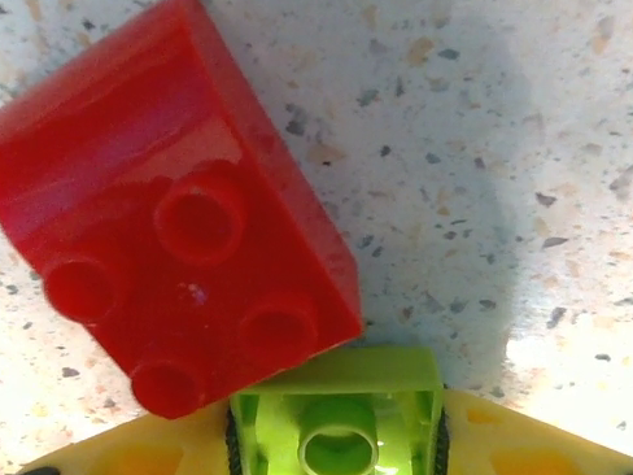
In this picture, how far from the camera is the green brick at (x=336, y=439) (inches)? I'd say 3.3 inches.
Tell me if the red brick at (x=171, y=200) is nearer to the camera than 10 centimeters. yes
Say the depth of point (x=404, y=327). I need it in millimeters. Its depth is about 86 millimeters.
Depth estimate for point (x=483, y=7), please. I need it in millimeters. 65 millimeters or so.
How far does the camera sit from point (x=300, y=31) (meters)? It's 0.068 meters away.
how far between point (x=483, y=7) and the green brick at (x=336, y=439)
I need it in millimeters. Best guess: 69 millimeters.
